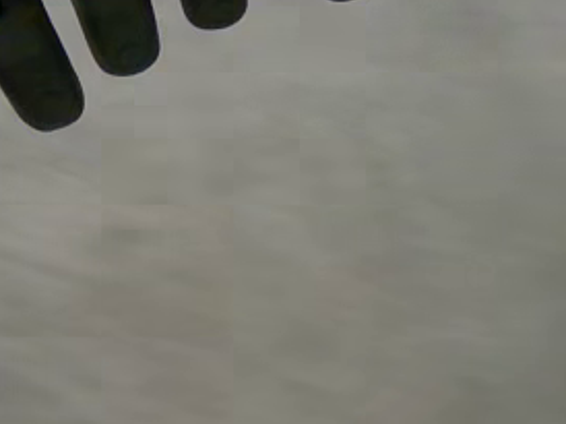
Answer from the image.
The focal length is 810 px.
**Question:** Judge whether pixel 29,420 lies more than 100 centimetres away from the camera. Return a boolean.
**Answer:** False

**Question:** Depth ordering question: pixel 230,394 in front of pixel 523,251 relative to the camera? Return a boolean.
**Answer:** True

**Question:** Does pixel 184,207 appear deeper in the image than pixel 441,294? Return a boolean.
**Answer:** False

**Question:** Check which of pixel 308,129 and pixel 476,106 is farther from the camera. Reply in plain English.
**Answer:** Pixel 476,106 is further away.

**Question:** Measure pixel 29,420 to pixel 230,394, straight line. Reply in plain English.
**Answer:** They're about 20.0 centimetres apart.

